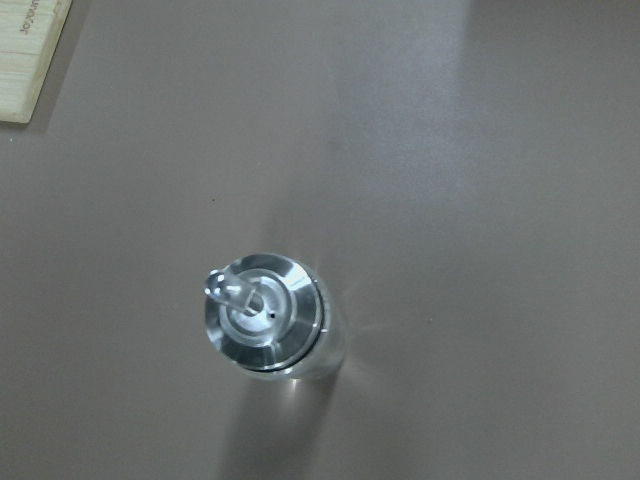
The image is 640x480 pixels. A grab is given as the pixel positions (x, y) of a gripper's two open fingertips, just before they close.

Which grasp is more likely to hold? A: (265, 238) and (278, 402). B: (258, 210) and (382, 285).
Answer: A

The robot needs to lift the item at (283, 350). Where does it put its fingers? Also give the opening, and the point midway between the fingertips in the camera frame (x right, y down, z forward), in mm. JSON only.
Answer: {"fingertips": [[233, 389], [308, 247]], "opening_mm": 75, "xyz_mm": [-23, 37, 221]}

